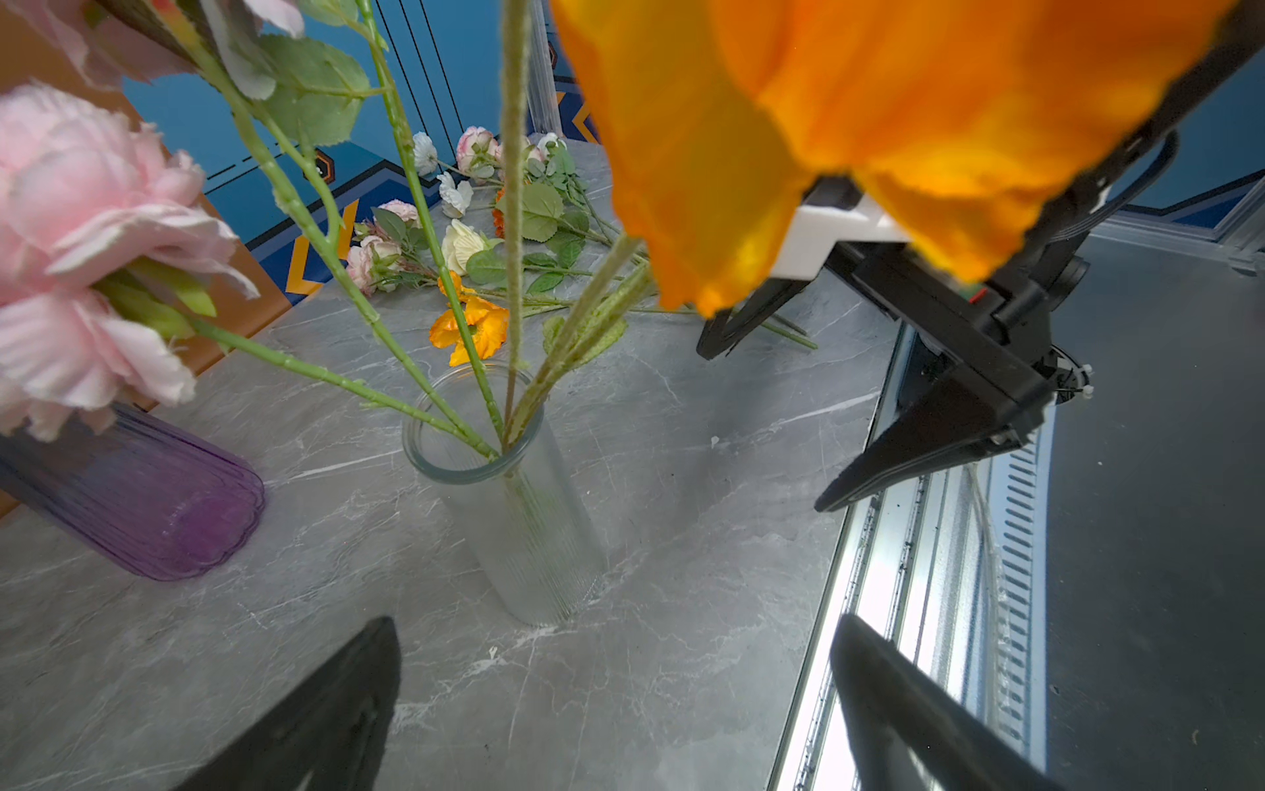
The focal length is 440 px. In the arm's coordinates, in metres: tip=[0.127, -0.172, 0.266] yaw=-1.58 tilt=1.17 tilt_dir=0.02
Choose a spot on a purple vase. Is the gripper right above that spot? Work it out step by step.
Purple vase: pixel (160, 501)
Going straight down, the gripper lands at: (647, 742)
Error right in the image: about -0.371 m
Error up in the image: about 0.145 m
Image right, in the arm's axes = (cos(yaw), sin(yaw)) = (cos(-1.58), sin(-1.58)) = (-0.009, -1.000)
Image up, in the arm's axes = (-sin(yaw), cos(yaw)) = (1.000, -0.009)
Move = error right * image right + error up * image up = -0.371 * (-0.009, -1.000) + 0.145 * (1.000, -0.009) = (0.148, 0.370) m
New position = tip + move = (0.127, -0.172) + (0.148, 0.370) = (0.275, 0.198) m
Length of the move = sqrt(0.148^2 + 0.370^2) = 0.399 m
Lined up (within 0.02 m)? 0.399 >= 0.02, so no
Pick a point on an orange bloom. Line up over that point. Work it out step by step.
Orange bloom: pixel (485, 317)
Going straight down, the gripper lands at: (647, 742)
Error right in the image: about -0.119 m
Error up in the image: about 0.268 m
Image right, in the arm's axes = (cos(yaw), sin(yaw)) = (cos(-1.58), sin(-1.58)) = (-0.009, -1.000)
Image up, in the arm's axes = (-sin(yaw), cos(yaw)) = (1.000, -0.009)
Move = error right * image right + error up * image up = -0.119 * (-0.009, -1.000) + 0.268 * (1.000, -0.009) = (0.269, 0.117) m
New position = tip + move = (0.127, -0.172) + (0.269, 0.117) = (0.396, -0.055) m
Length of the move = sqrt(0.269^2 + 0.117^2) = 0.293 m
Lined up before the move (within 0.02 m)? 0.293 >= 0.02, so no
